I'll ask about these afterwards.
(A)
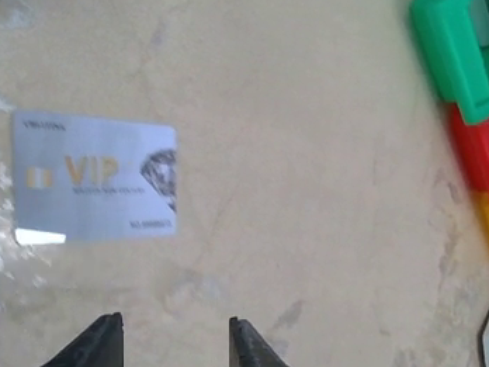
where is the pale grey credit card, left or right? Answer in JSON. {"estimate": "left"}
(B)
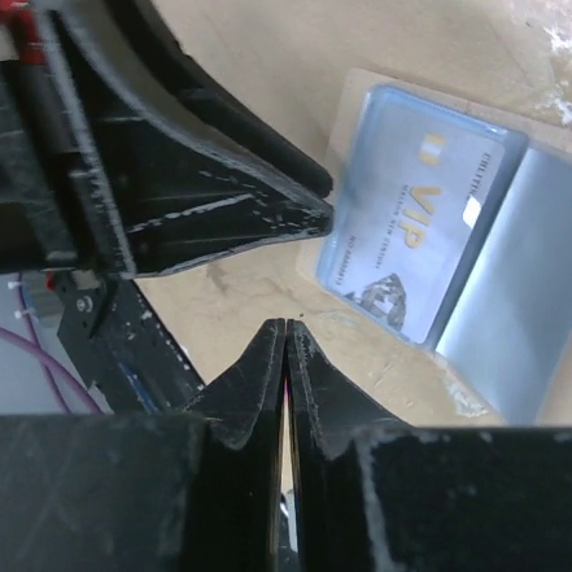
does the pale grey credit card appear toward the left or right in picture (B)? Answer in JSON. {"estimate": "right"}
